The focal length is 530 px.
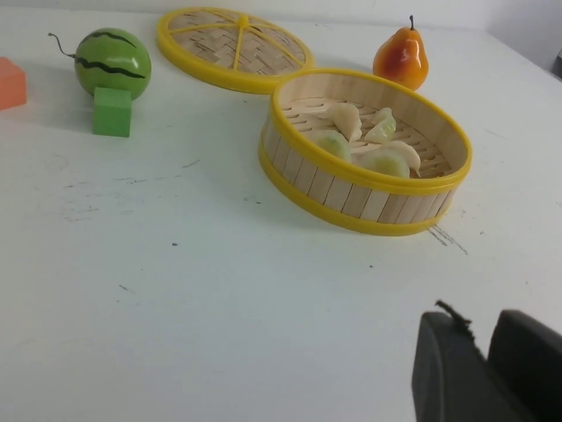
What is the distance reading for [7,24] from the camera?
0.650 m

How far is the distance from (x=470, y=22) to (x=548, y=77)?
20.7 cm

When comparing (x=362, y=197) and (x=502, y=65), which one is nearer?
(x=362, y=197)

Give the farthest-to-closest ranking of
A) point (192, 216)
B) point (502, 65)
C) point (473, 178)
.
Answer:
1. point (502, 65)
2. point (473, 178)
3. point (192, 216)

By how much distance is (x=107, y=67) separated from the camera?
525 millimetres

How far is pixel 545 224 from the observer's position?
620mm

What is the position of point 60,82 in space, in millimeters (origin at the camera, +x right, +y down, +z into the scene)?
(-244, -142, 585)

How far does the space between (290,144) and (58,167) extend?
214 mm

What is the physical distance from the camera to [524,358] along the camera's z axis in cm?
10.4

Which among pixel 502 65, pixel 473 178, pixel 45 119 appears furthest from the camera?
pixel 502 65

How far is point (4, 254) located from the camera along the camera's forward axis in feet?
1.277

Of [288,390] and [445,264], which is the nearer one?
[288,390]

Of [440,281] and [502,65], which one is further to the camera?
[502,65]

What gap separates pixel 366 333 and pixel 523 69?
81.4cm

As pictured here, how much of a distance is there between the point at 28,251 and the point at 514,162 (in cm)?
60.8

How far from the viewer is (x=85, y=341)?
351mm

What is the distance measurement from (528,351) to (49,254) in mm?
372

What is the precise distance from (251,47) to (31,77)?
275 mm

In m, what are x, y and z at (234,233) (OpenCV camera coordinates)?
(-0.042, 0.020, 0.470)

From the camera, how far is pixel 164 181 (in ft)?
1.639

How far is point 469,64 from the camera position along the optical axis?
97.6cm

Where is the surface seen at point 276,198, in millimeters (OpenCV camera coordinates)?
(-5, -13, 525)

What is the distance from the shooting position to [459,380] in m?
0.086
